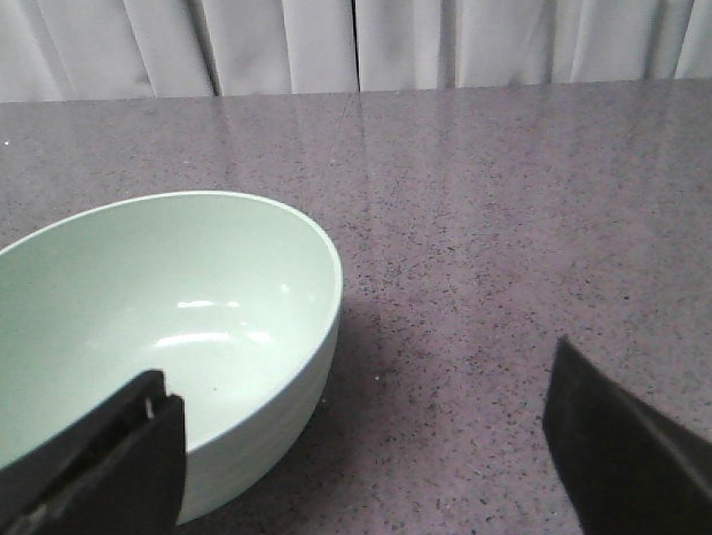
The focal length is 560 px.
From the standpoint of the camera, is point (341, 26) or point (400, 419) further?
point (341, 26)

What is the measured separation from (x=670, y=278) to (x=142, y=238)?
1.158 ft

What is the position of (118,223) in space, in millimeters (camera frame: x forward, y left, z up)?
(339, 143, 27)

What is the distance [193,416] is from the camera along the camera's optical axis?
1.049ft

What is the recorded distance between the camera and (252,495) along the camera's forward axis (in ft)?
0.947

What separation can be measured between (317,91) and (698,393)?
0.587 metres

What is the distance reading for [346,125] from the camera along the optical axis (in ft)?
2.159

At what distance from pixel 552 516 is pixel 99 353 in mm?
261

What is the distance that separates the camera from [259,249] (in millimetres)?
339

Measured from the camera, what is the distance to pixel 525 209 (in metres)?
0.483

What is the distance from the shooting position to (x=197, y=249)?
0.353 meters

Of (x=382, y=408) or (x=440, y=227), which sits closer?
(x=382, y=408)

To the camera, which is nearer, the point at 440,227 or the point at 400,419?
the point at 400,419

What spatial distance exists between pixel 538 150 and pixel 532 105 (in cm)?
12.2

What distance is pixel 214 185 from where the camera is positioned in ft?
1.845

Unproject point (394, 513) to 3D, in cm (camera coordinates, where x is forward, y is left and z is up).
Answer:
(27.6, -1.9, -11.7)

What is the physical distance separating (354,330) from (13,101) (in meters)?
0.716

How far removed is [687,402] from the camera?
0.314 metres

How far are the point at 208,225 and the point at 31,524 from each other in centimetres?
28.8

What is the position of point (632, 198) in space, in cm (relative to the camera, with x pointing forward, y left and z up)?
(48.3, -23.4, 5.9)

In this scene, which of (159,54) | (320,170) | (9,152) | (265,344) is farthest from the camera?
(159,54)

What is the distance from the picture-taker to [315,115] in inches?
27.19

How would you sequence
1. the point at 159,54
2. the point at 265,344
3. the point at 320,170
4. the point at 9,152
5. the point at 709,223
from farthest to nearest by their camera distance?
1. the point at 159,54
2. the point at 9,152
3. the point at 320,170
4. the point at 709,223
5. the point at 265,344
